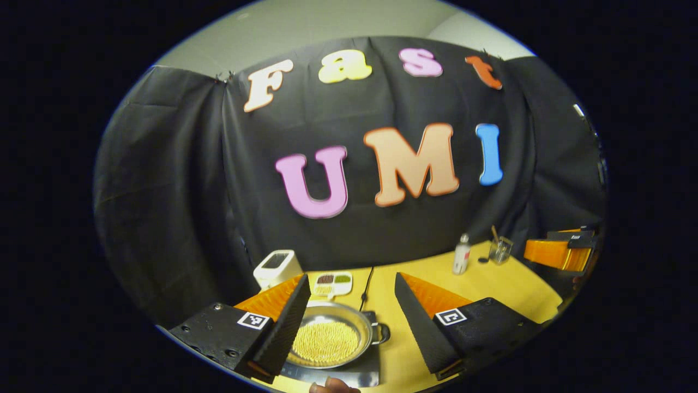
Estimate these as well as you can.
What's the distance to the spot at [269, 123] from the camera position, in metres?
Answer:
0.637
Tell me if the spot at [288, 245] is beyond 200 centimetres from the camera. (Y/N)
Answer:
N.
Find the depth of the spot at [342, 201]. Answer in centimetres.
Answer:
65.2
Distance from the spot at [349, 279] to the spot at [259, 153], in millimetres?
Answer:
709
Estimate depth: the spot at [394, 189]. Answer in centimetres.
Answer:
60.7
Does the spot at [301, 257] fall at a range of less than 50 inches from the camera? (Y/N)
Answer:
Y.
